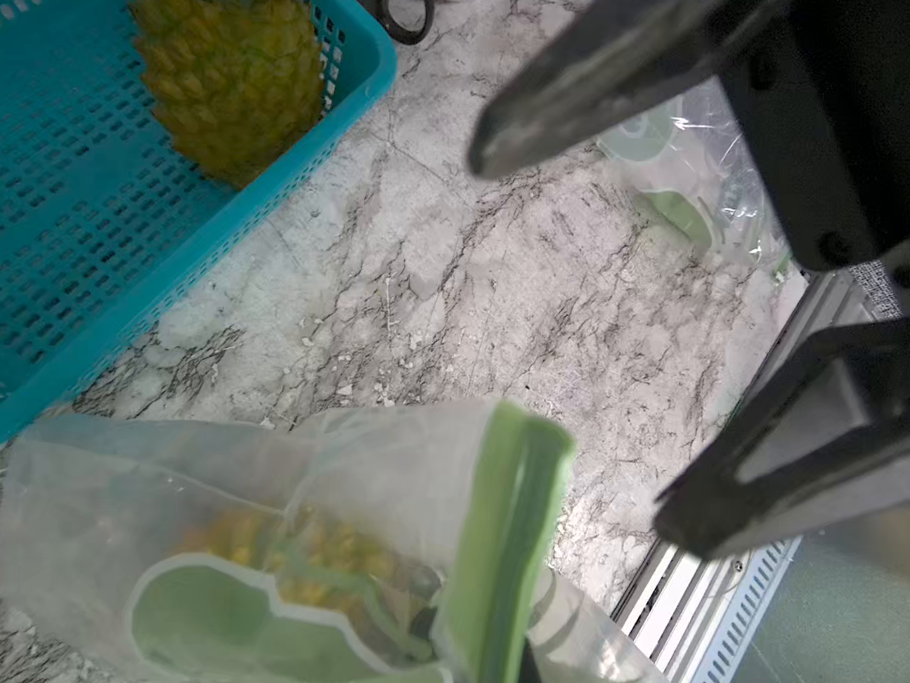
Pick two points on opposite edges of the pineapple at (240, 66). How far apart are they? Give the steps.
Real size ≈ 10.6 cm
Edge pixels: (142, 79), (319, 57)
Size in pixels = sqrt((319 - 142)^2 + (79 - 57)^2) = 178 px
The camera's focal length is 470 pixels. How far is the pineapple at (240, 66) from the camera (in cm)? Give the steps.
Distance = focal length * real size / size in pixels = 470 * 10.6 / 178 = 28.0 cm
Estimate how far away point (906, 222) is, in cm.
9.8
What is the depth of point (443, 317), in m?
0.422
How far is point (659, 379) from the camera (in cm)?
50.1
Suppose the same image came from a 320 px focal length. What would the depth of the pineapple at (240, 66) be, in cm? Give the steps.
Distance = focal length * real size / size in pixels = 320 * 10.6 / 178 = 19.1 cm
